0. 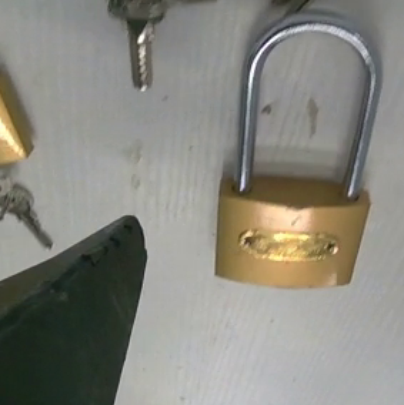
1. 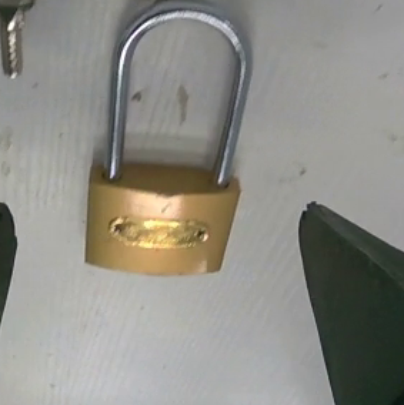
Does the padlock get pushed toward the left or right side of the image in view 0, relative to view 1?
Right.
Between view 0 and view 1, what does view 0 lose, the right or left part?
Right.
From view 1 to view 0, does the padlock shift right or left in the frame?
Right.
